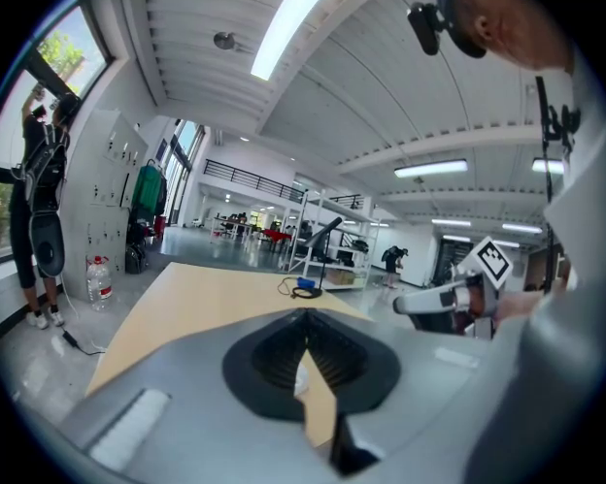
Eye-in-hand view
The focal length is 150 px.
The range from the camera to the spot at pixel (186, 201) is 472.7 cm.
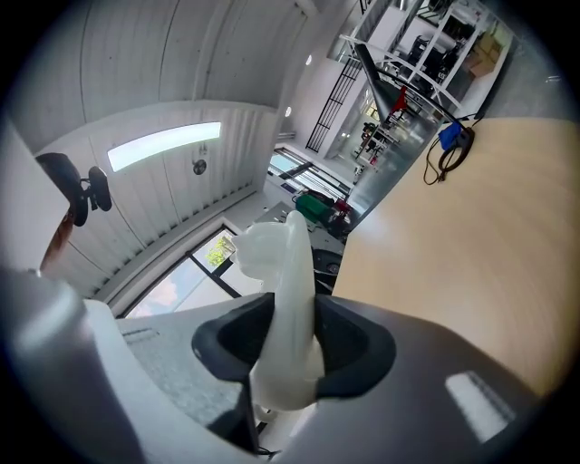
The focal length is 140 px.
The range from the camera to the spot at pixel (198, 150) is 146.1 cm.
